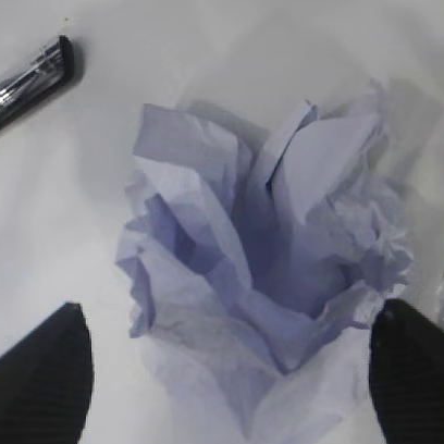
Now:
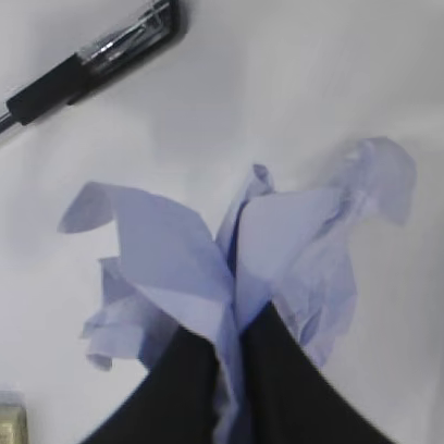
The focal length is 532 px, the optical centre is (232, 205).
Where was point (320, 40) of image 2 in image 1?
[214, 79]
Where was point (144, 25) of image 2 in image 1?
[37, 70]
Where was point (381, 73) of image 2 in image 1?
[276, 109]
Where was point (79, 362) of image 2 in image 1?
out of view
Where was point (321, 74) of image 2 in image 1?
[218, 112]
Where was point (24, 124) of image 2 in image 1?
out of view
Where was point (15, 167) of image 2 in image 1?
out of view
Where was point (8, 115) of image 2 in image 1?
out of view
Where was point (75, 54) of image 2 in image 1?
out of view
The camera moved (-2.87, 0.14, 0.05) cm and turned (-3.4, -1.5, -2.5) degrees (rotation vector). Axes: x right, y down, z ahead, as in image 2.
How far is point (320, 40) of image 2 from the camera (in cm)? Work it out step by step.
In image 1: (214, 79)
Lens distortion: small
With the camera's turn undone = (214, 79) rotated by (3.4, 1.5, 2.5) degrees = (234, 45)
Disparity in x = 234 - 320 = -86 px
Pixels from centre = 234 - 232 = 2 px
Depth = (focal length × move right - pixels from centre × move ahead) / disparity = (532 × (-2.87) - 2 × 0.05) / (-86) = (-1526.84 - 0.1) / (-86) = -1526.94 / (-86) = 17.8 cm
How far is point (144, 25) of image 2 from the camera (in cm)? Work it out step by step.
In image 1: (37, 70)
Lens distortion: small
With the camera's turn undone = (37, 70) rotated by (3.4, 1.5, 2.5) degrees = (56, 29)
Disparity in x = 56 - 144 = -88 px
Pixels from centre = 56 - 232 = -176 px
Depth = (focal length × move right - pixels from centre × move ahead) / disparity = (532 × (-2.87) - (-176) × 0.05) / (-88) = (-1526.84 - (-8.8)) / (-88) = -1518.04 / (-88) = 17.3 cm
